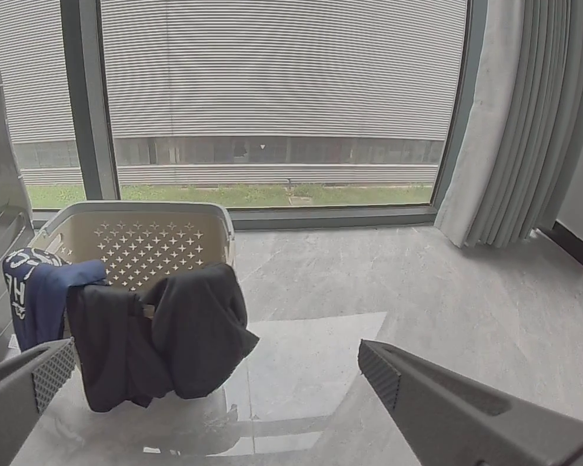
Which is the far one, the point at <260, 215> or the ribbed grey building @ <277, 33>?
I'd go with the point at <260, 215>.
